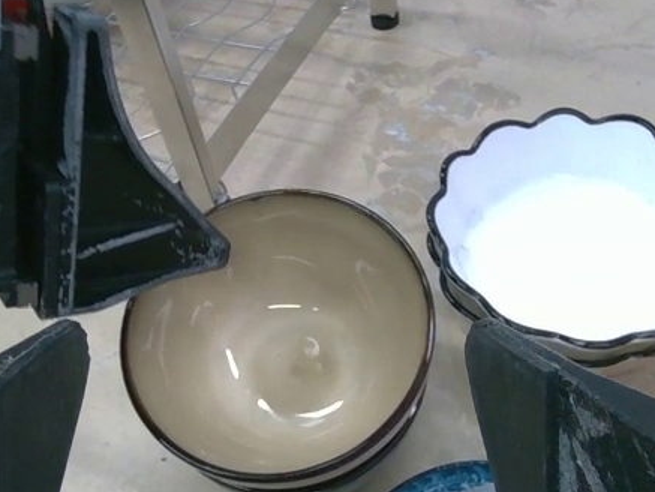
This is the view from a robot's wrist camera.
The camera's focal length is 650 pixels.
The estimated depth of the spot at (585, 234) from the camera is 35.6cm.
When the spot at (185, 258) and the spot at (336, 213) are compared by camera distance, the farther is the spot at (336, 213).
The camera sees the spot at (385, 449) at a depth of 25.7cm.
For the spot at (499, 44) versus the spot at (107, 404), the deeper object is the spot at (499, 44).
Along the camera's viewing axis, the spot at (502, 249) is 35.7cm out.
